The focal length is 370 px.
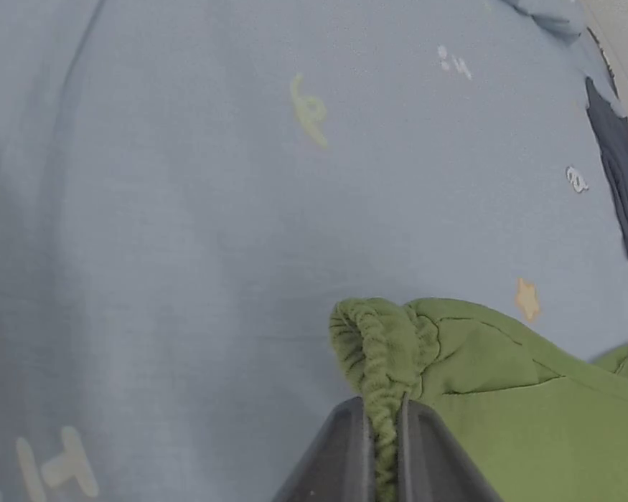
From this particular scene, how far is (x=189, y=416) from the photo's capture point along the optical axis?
15.2 centimetres

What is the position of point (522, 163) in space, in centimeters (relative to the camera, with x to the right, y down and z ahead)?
(21.3, -8.8, 33.6)

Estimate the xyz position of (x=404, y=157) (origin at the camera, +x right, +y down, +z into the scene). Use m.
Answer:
(0.063, -0.067, 0.254)

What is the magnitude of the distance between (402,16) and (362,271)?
0.264 meters

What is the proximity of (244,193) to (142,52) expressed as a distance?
99mm

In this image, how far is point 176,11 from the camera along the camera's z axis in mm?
198

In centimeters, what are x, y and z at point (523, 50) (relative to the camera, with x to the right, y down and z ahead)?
(30.5, -29.9, 44.7)

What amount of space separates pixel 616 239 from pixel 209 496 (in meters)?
0.551

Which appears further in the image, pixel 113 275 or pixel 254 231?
pixel 254 231

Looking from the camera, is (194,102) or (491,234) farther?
(491,234)

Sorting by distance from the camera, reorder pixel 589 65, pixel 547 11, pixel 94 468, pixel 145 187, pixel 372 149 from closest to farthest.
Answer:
pixel 94 468 < pixel 145 187 < pixel 372 149 < pixel 547 11 < pixel 589 65

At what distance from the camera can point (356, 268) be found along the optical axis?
0.210 meters

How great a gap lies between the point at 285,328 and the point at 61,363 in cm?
9.9

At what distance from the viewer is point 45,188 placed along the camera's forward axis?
147 millimetres

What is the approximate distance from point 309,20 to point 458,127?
0.509 ft

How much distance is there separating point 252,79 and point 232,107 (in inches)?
1.05

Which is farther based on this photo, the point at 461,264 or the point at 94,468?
the point at 461,264

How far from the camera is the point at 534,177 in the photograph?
1.114 feet

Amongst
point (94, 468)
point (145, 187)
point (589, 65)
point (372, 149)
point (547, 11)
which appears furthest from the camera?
point (589, 65)

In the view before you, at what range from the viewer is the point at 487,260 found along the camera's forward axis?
0.871 feet

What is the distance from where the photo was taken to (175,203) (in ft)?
0.571

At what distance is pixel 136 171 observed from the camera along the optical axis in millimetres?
169

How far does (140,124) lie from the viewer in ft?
0.572
